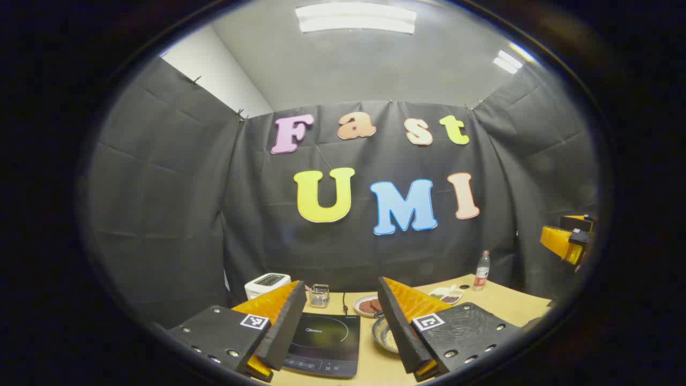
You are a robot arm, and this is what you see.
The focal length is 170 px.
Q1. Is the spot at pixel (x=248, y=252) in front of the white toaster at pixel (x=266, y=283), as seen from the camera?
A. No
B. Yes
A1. A.

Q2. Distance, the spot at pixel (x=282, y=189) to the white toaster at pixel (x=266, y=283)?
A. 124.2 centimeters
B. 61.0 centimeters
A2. B.

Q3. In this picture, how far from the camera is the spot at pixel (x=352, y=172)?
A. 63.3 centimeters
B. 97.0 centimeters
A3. B.

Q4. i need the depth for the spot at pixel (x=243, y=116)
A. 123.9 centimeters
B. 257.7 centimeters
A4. A.

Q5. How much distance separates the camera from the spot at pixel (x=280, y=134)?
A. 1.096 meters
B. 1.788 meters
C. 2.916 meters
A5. A.

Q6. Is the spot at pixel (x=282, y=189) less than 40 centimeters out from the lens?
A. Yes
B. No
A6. B.

